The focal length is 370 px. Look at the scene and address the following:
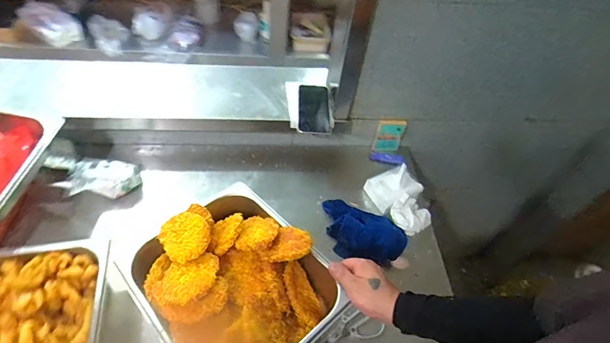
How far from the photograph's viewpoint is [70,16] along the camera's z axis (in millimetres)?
2303

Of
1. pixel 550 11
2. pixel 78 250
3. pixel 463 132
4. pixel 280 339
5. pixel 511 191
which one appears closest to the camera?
pixel 280 339

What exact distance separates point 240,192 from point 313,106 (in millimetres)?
322

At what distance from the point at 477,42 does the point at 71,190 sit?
93.2 cm

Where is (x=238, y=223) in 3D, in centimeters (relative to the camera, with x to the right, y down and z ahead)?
(-10.9, 8.7, 61.5)

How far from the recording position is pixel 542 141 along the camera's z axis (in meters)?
1.083

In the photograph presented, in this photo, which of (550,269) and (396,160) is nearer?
(396,160)

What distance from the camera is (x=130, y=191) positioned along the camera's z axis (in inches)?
32.66

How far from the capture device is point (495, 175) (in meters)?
1.187

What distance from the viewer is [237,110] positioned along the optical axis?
875 millimetres

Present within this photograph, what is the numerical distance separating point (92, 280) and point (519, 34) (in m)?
0.961

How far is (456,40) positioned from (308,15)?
203.2cm

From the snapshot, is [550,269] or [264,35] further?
[264,35]

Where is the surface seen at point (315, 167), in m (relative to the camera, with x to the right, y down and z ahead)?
(0.026, -0.010, 0.971)

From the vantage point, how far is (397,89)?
0.867 metres

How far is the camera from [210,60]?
2.473 meters

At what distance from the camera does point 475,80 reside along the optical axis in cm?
88.5

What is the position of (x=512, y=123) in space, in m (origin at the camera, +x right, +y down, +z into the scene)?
(0.567, -0.132, 1.017)

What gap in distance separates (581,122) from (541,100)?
16.1cm

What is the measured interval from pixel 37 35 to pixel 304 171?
2140 millimetres

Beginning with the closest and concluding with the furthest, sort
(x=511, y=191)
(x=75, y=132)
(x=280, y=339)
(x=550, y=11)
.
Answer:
(x=280, y=339) → (x=550, y=11) → (x=75, y=132) → (x=511, y=191)

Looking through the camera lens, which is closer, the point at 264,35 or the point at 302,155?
the point at 302,155

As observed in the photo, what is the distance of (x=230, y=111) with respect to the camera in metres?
0.874
